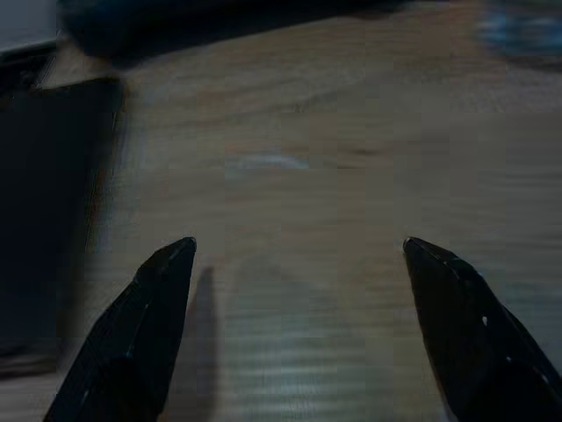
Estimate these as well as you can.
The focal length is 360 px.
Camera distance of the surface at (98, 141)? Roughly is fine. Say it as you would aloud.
one hundred fifty-three millimetres
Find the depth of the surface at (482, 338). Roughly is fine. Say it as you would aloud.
sixty-seven millimetres
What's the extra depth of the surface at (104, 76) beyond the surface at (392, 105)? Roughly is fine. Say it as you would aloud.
thirty-two millimetres
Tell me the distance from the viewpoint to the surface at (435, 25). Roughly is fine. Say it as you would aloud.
one hundred ninety-one millimetres
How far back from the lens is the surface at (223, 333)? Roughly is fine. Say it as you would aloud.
one hundred five millimetres
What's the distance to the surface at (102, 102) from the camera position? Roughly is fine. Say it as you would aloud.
one hundred seventy-one millimetres
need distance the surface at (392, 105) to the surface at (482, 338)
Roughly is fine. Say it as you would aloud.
one hundred fifteen millimetres
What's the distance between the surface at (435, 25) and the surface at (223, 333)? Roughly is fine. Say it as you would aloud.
one hundred ninety-two millimetres
